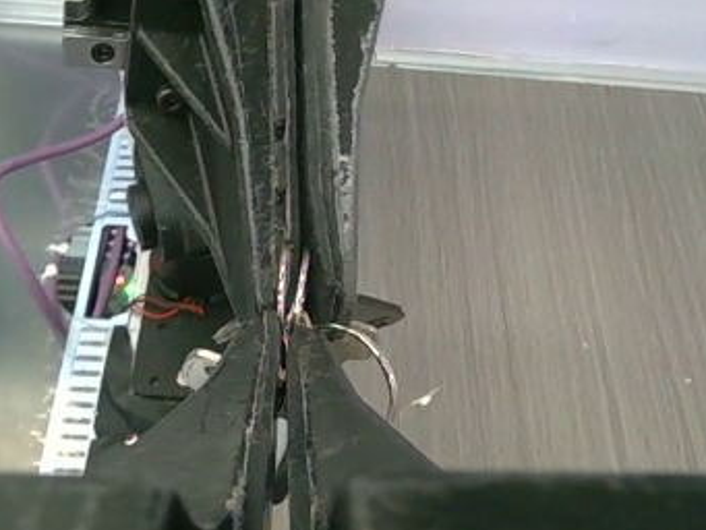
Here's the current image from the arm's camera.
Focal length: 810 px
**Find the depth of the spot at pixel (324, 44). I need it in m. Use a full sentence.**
In this image, the depth of the spot at pixel (324, 44) is roughly 0.154 m.

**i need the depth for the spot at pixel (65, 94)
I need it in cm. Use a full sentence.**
From where the picture was taken, the spot at pixel (65, 94) is about 65.5 cm away.

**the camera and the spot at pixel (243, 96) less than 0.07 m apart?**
no

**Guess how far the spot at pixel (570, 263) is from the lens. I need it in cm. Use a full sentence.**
The spot at pixel (570, 263) has a depth from the camera of 61.8 cm.

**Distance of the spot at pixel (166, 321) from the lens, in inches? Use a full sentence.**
In this image, the depth of the spot at pixel (166, 321) is roughly 21.3 in.

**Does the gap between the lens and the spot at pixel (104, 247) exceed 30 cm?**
yes

